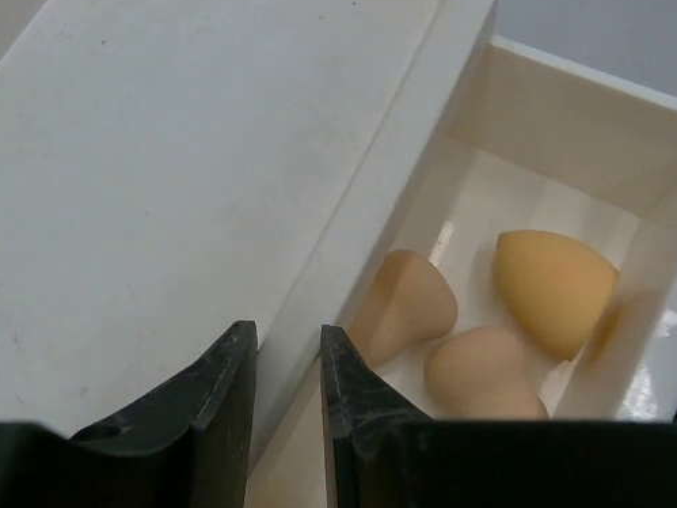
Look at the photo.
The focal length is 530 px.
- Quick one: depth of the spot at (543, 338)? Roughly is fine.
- Around 22 cm.
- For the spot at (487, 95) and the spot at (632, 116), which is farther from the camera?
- The spot at (487, 95), I'd say.
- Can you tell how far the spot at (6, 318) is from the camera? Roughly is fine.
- 17 cm, roughly.
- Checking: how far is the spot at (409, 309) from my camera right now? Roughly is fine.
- Looks like 21 cm.
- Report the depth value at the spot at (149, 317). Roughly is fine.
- Close to 17 cm.
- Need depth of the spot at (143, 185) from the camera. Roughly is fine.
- About 19 cm from the camera.
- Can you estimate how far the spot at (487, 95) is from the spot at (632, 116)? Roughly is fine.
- Around 6 cm, point to point.
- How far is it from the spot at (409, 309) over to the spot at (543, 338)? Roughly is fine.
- ~6 cm
